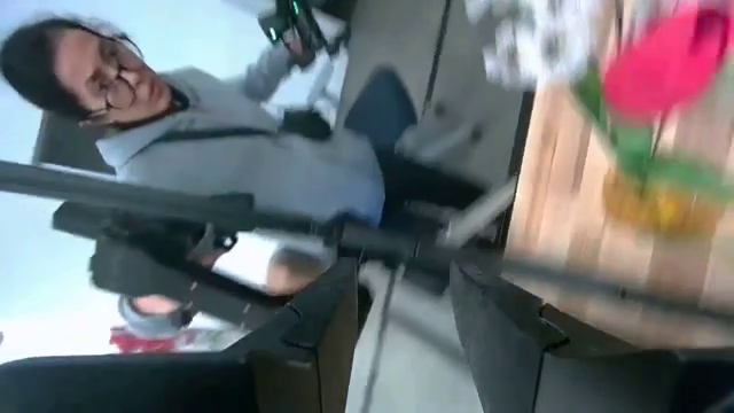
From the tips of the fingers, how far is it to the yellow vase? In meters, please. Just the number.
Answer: 0.291
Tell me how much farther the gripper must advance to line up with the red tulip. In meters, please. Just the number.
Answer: 0.021
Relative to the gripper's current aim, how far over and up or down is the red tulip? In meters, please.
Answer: right: 0.074 / up: 0.054
